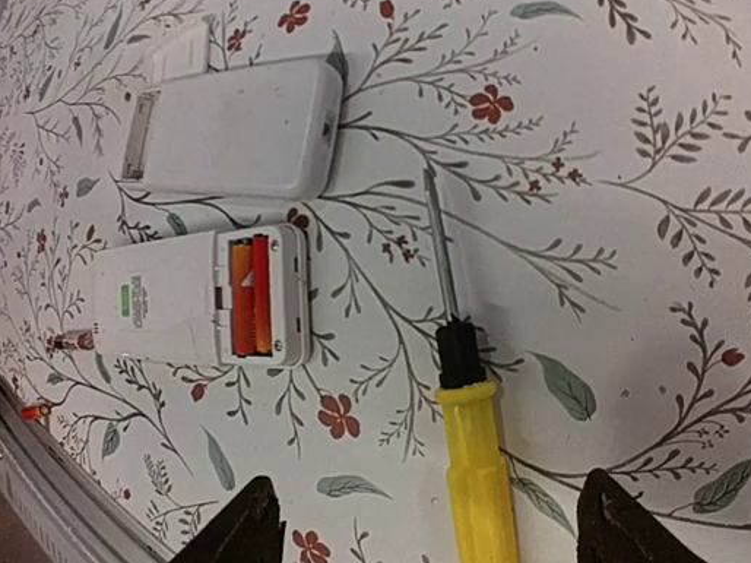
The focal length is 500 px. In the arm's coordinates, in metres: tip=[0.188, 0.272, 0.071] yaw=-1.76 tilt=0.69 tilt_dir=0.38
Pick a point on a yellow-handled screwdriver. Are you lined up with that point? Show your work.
Yellow-handled screwdriver: pixel (479, 480)
Going straight down, the gripper lands at: (497, 441)
Error right in the picture ~ -0.004 m
Error up in the picture ~ -0.012 m
Picture right, in the arm's axes = (cos(yaw), sin(yaw)) = (cos(-1.76), sin(-1.76)) = (-0.188, -0.982)
Picture up, in the arm's axes = (-sin(yaw), cos(yaw)) = (0.982, -0.188)
Move = error right * picture right + error up * picture up = -0.004 * (-0.188, -0.982) + (-0.012) * (0.982, -0.188) = (-0.011, 0.006) m
Goal = tip + move = (0.188, 0.272) + (-0.011, 0.006) = (0.177, 0.278) m
Distance to move = sqrt((-0.011)**2 + 0.006**2) = 0.013 m
Lined up (within 0.02 m)? 0.013 < 0.02, so yes
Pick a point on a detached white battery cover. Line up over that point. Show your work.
Detached white battery cover: pixel (246, 133)
Going straight down, the gripper lands at: (497, 441)
Error right in the picture ~ -0.091 m
Error up in the picture ~ 0.107 m
Picture right, in the arm's axes = (cos(yaw), sin(yaw)) = (cos(-1.76), sin(-1.76)) = (-0.188, -0.982)
Picture up, in the arm's axes = (-sin(yaw), cos(yaw)) = (0.982, -0.188)
Move = error right * picture right + error up * picture up = -0.091 * (-0.188, -0.982) + 0.107 * (0.982, -0.188) = (0.122, 0.069) m
Goal = tip + move = (0.188, 0.272) + (0.122, 0.069) = (0.310, 0.341) m
Distance to move = sqrt(0.122**2 + 0.069**2) = 0.140 m
Lined up to begin with (within 0.02 m)? 0.140 >= 0.02, so no
